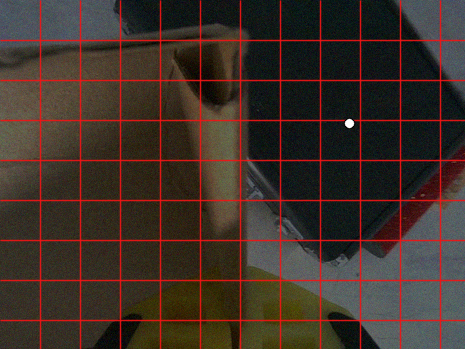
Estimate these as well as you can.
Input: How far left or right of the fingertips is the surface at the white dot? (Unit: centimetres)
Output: It comes to 10.2 cm right.
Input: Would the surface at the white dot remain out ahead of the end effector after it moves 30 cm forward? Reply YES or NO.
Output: NO.
